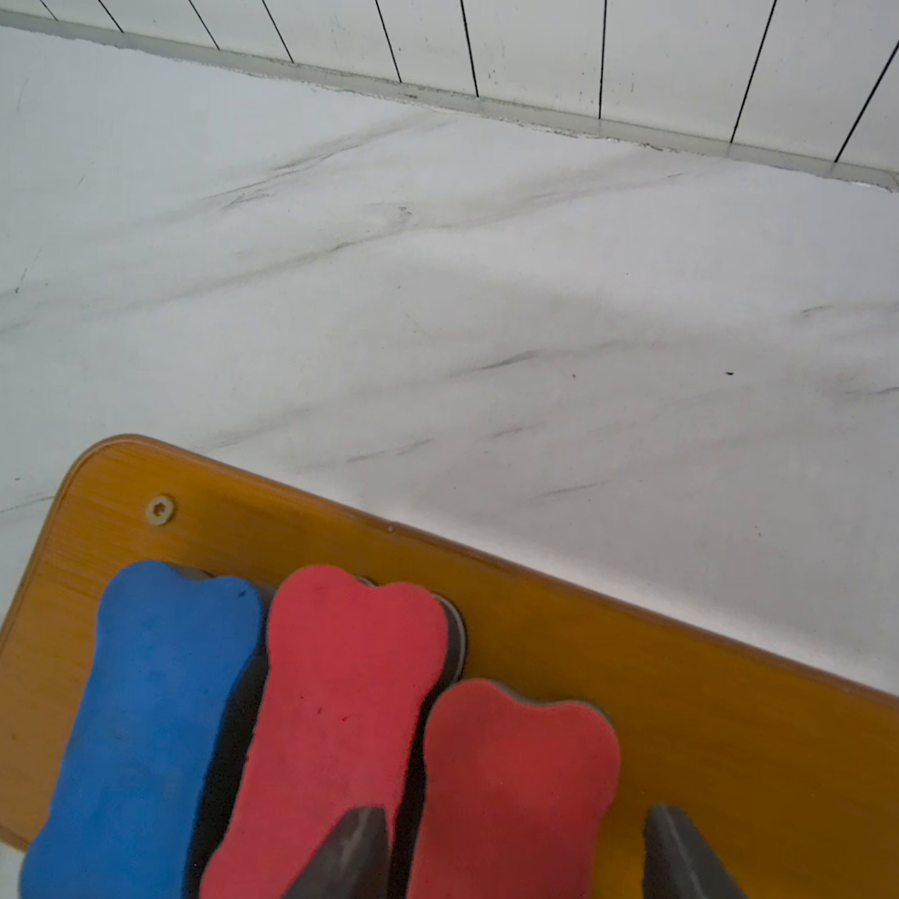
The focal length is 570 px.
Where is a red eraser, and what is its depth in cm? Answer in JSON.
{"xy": [520, 762], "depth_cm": 10.7}
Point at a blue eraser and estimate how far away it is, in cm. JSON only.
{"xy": [151, 769], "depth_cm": 11.5}
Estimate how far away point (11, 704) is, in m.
0.145
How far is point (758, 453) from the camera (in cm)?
28.2
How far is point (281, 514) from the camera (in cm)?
14.8
